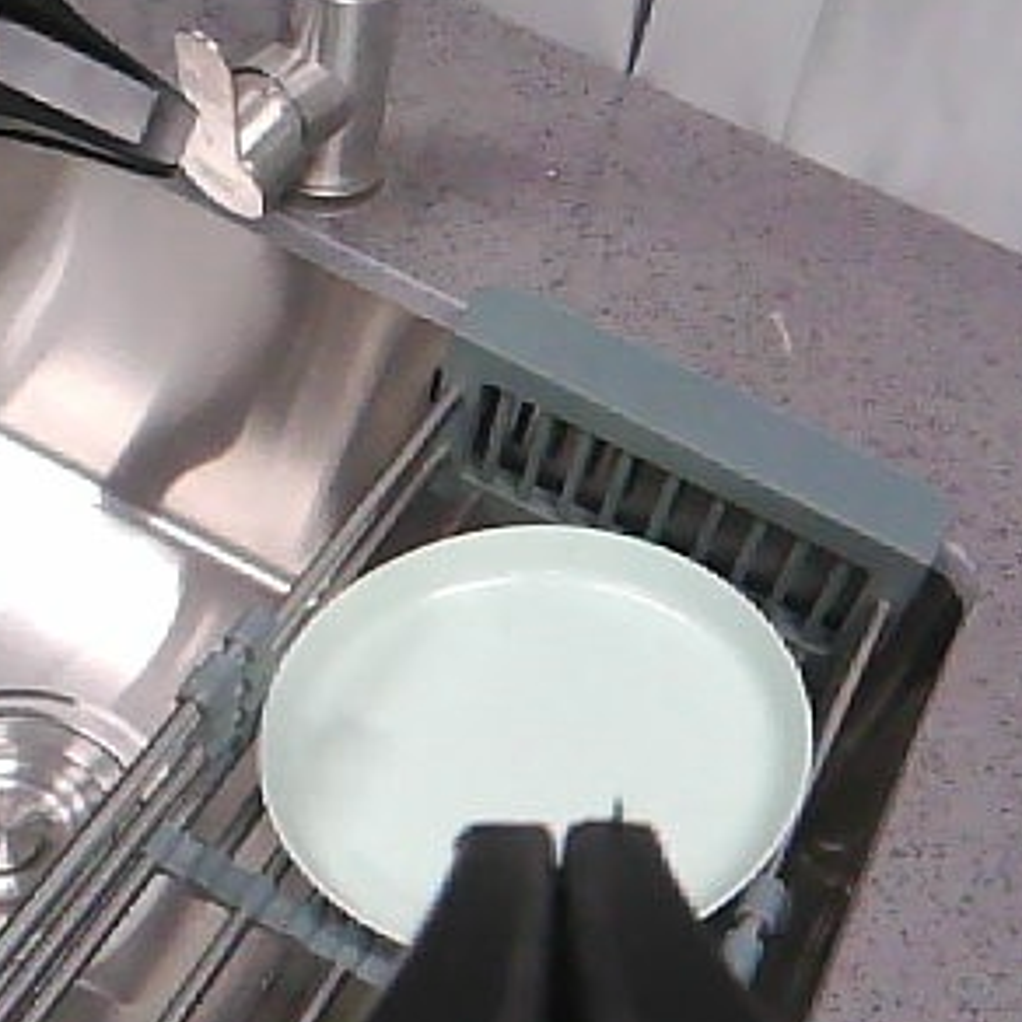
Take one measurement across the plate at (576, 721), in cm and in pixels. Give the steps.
Actual span ~ 17.9 cm
Edges: (262, 751), (805, 700)
Span in pixels = sqrt((805 - 262)**2 + (751 - 700)**2) = 545 px
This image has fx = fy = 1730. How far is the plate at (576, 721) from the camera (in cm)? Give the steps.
Distance from the camera = focal length * actual span / span in pixels = 1730 * 17.9 / 545 = 56.8 cm
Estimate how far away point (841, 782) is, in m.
0.566
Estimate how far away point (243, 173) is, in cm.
59.5
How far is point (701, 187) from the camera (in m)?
0.715
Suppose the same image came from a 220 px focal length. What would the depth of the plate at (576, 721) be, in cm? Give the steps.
Distance from the camera = focal length * actual span / span in pixels = 220 * 17.9 / 545 = 7.2 cm
